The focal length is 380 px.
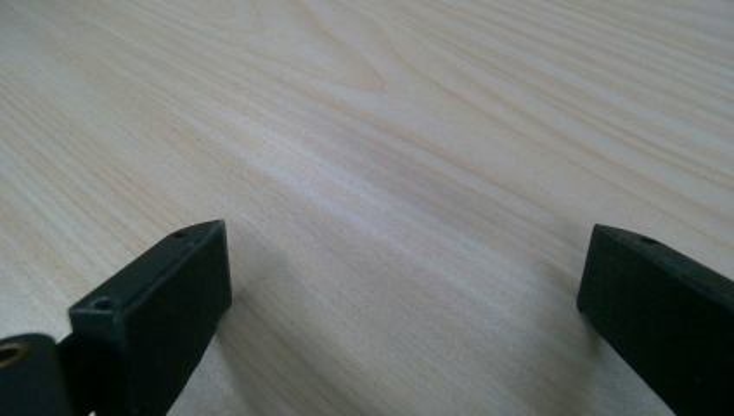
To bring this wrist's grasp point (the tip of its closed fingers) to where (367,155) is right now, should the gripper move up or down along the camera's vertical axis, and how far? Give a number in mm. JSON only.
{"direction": "up", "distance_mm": 23}

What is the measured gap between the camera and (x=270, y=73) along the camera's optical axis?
0.137 metres

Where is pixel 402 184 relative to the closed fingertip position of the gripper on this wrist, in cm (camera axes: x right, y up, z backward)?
(0.2, 1.4, -0.3)

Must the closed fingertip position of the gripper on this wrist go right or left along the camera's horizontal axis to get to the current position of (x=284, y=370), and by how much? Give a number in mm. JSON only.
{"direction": "left", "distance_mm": 29}

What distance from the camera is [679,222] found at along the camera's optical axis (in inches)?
4.30

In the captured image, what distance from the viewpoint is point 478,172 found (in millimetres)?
118

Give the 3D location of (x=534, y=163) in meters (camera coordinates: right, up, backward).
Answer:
(0.053, 0.014, -0.119)

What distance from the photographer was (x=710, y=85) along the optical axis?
0.134 meters

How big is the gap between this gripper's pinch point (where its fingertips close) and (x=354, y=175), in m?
0.021

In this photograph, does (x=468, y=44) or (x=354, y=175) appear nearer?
(x=354, y=175)

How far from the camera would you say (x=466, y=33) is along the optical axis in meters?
0.147

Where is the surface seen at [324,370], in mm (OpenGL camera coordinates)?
(-10, -40, -92)

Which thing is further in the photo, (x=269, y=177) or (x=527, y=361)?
(x=269, y=177)

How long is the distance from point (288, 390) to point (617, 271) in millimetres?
77

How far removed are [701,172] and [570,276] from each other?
6.0cm

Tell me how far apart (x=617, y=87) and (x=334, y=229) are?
0.372ft

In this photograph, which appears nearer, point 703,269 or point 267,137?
point 703,269

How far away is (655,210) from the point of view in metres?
0.111

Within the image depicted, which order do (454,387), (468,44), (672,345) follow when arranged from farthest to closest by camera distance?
(468,44), (454,387), (672,345)

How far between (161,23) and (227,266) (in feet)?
0.400

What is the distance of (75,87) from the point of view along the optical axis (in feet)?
0.444

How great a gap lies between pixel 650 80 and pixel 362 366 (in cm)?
14.1

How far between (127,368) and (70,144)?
10.4cm

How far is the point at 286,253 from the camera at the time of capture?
0.106 metres

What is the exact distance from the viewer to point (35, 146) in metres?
0.123

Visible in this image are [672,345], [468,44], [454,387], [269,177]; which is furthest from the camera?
[468,44]

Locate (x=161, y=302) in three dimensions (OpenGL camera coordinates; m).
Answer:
(-0.033, -0.015, -0.061)
